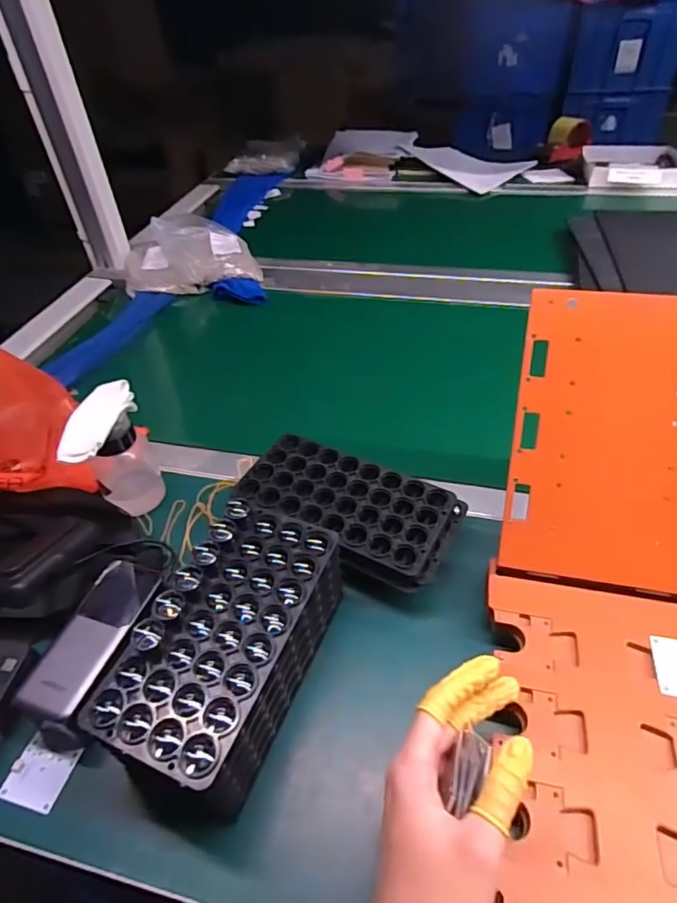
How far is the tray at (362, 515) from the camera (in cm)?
51.2
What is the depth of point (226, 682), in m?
0.356
